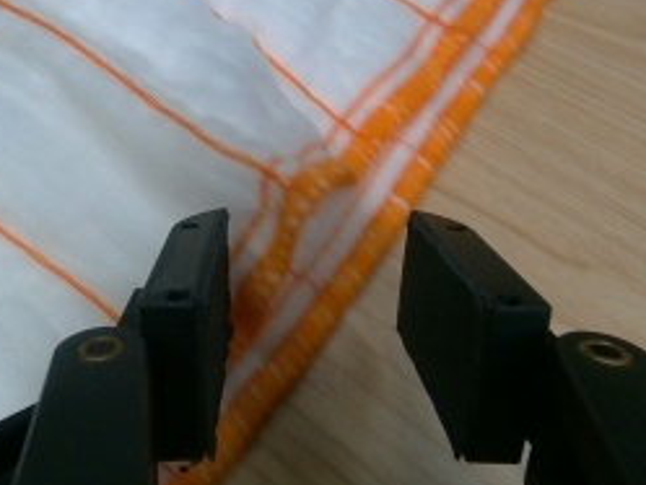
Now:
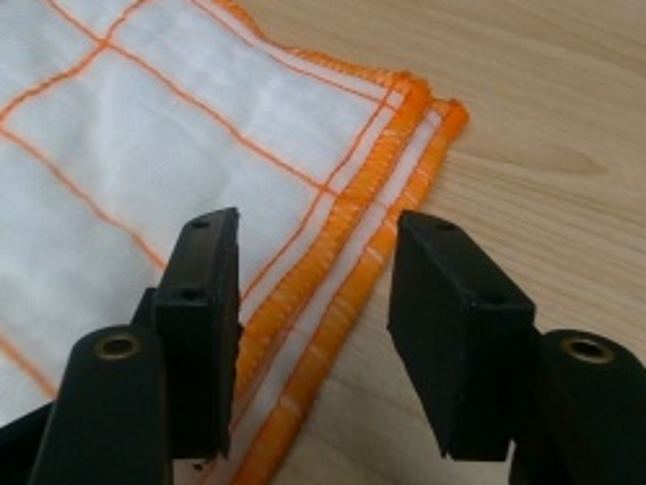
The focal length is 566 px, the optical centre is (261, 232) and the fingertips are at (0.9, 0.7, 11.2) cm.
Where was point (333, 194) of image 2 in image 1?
[441, 25]
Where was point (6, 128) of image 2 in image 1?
out of view
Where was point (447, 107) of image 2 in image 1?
out of view
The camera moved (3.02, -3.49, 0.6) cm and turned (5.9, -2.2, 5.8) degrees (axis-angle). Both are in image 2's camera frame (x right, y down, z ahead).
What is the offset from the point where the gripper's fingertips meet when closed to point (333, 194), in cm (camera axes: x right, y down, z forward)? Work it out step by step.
Match in image 1: (441, 25)
Lens distortion: small
Without the rotation = (441, 25) rotated by (-5.9, 2.2, -5.8) degrees = (440, 69)
Disparity in y = 69 - 194 = -125 px
Pixels from centre = 69 - 232 = -163 px
Depth = (focal length · move down - pixels from centre · move ahead) / disparity = (566 · (-3.49) - (-163) · 0.6) / (-125) = (-1975.34 - (-97.8)) / (-125) = -1877.54 / (-125) = 15.0 cm
Right of the camera = (x - centre x) · depth / focal length = (333 - 261) · 15.0 / 566 = 1.9 cm
Down from the camera = (y - centre y) · depth / focal length = (194 - 232) · 15.0 / 566 = -1.0 cm
Offset = (right, down, depth) - fingertips = (1.9, -1.0, 15.0) - (0.9, 0.7, 11.2) = (1.0, -1.7, 3.8) cm
Between the fingers? no
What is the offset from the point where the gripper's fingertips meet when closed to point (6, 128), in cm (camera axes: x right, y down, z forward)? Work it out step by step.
Match in image 1: out of view, so can't triangulate
Estimated depth ≈ 14.5 cm
Right of the camera = (x - centre x) · depth / focal length = (6 - 261) · 14.5 / 566 = -6.5 cm
Down from the camera = (y - centre y) · depth / focal length = (128 - 232) · 14.5 / 566 = -2.7 cm
Offset = (right, down, depth) - fingertips = (-6.5, -2.7, 14.5) - (0.9, 0.7, 11.2) = (-7.4, -3.4, 3.3) cm
Between the fingers? no
